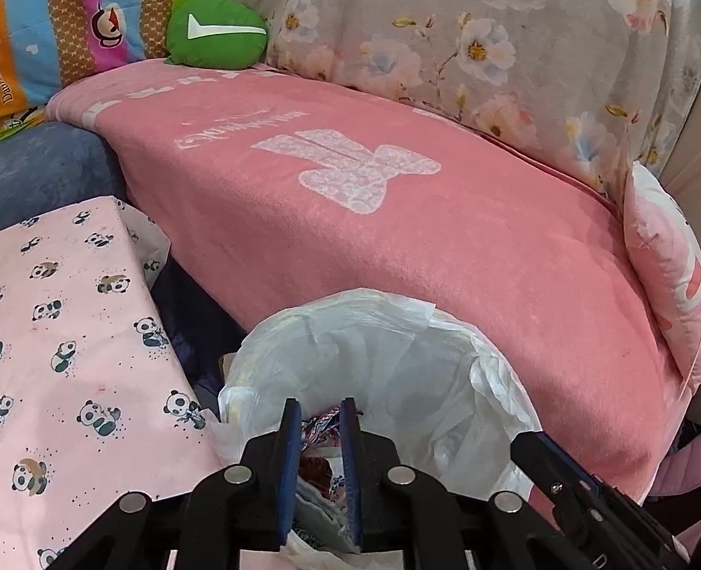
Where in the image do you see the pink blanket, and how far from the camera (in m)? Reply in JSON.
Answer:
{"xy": [433, 267], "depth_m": 0.348}

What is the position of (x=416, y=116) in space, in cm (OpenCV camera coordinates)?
(17.2, -42.7, 79.8)

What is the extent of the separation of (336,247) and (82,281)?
0.27 m

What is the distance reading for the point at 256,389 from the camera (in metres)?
0.24

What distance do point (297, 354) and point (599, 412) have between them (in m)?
0.32

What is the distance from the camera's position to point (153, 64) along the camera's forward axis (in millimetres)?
828

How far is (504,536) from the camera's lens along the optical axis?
5.2 cm

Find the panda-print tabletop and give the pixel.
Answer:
(8, 380)

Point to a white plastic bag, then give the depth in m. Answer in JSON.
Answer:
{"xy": [410, 358], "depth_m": 0.353}

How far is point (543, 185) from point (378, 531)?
77.9cm

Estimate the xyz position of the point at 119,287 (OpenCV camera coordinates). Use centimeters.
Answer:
(-21.9, -0.2, 28.0)

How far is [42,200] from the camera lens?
47.0 centimetres

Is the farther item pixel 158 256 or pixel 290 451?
pixel 158 256

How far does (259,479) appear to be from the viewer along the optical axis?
0.07 metres

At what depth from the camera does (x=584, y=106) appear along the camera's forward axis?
622 millimetres

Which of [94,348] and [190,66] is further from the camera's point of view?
[190,66]

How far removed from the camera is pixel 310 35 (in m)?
0.88

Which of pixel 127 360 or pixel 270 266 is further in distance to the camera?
pixel 270 266

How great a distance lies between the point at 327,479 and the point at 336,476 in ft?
0.04

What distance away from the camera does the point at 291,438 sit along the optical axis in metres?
0.09
